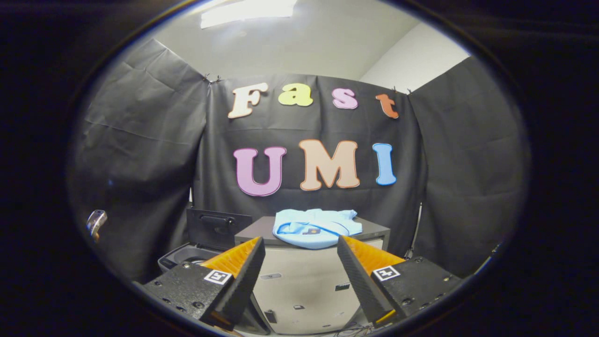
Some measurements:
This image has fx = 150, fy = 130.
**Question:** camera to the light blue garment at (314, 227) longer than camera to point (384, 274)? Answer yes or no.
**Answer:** yes

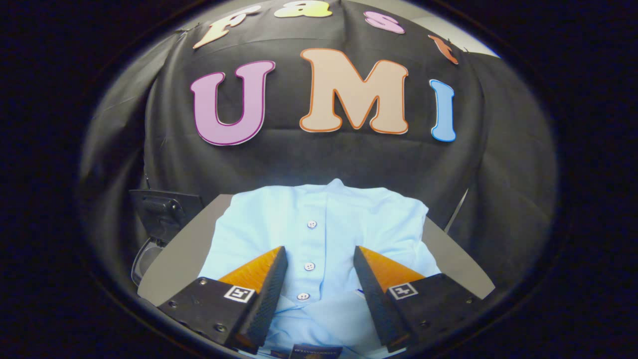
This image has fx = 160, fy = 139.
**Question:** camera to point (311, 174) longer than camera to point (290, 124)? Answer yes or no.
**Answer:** yes

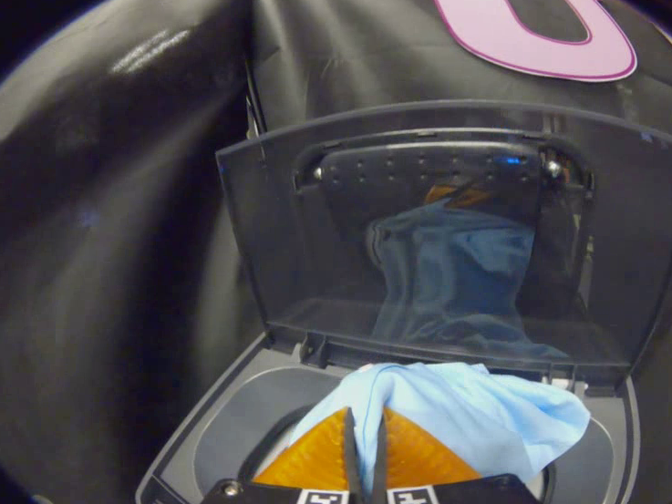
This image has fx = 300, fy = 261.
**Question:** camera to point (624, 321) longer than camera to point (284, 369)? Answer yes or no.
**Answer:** no

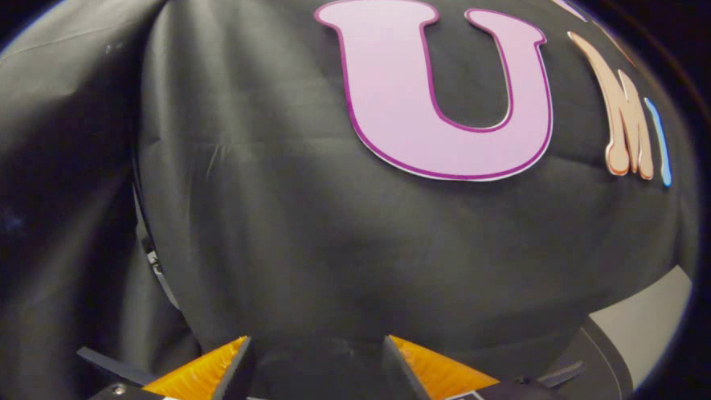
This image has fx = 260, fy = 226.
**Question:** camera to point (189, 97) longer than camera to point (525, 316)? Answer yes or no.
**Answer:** no

